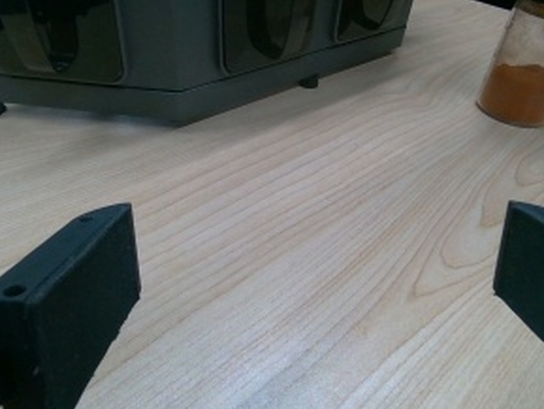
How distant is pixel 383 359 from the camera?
142 millimetres

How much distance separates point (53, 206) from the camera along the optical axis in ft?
0.61

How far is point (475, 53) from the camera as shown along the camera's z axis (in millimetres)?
380

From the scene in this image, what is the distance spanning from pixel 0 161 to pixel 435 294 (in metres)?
0.22

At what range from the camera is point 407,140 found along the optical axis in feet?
0.83

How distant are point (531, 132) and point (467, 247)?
140mm

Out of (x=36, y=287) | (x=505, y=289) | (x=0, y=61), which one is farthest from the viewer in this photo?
(x=0, y=61)

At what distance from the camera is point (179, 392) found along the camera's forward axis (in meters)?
0.13

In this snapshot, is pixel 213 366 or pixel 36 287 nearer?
pixel 36 287

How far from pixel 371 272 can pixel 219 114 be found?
0.14 m

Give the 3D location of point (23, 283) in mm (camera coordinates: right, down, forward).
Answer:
(-38, 12, 62)

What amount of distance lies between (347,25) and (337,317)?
0.22 m

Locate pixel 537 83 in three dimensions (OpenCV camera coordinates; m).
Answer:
(0.170, -0.077, 0.258)

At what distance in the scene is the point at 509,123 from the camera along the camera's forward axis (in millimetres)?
278

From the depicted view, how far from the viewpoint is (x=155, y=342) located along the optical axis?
0.14m

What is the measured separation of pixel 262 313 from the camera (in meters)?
0.15

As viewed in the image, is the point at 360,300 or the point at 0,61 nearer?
the point at 360,300

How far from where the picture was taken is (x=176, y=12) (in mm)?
195

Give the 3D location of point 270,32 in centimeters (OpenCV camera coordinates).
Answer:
(-0.1, -9.7, 22.9)

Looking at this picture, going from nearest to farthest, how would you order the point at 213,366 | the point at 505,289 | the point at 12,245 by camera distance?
the point at 505,289, the point at 213,366, the point at 12,245

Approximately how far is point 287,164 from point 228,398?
12.8 cm

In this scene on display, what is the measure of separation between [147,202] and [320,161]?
96mm

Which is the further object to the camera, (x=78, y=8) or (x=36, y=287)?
(x=78, y=8)
